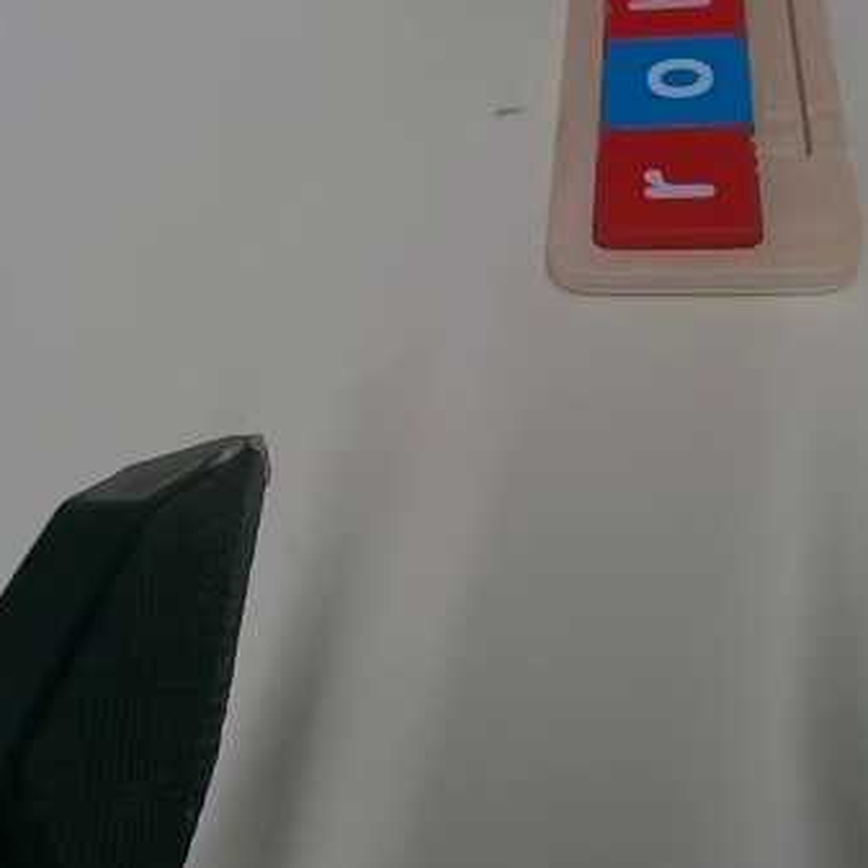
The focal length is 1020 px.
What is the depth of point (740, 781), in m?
0.136
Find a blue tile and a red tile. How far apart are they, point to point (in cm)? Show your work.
Blue tile: at (663, 83), depth ≈ 21.4 cm
Red tile: at (673, 186), depth ≈ 19.5 cm
Difference across the image ≈ 2.5 cm
Depth difference = 21.4 − 19.5 = 1.9 cm
Straight-line distance = √(difference across the image² + depth difference²) = √(2.5² + 1.9²) = 3.1 cm
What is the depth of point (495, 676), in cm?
14.9
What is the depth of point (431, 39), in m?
0.245
